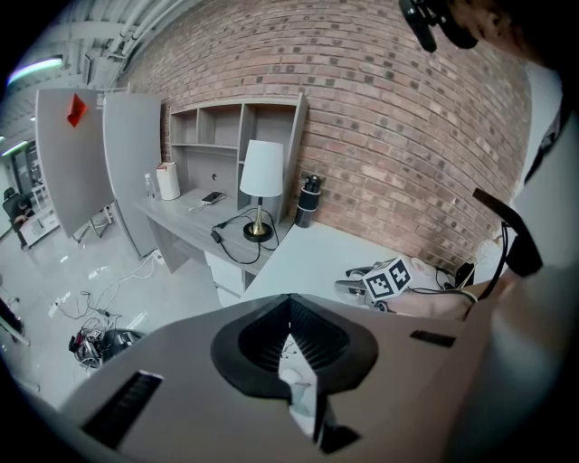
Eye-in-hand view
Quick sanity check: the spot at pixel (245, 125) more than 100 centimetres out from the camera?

No

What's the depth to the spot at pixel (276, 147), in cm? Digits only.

40.3

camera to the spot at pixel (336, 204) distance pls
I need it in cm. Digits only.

69.3

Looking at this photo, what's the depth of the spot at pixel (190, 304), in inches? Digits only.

33.6

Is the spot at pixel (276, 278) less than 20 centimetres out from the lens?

No

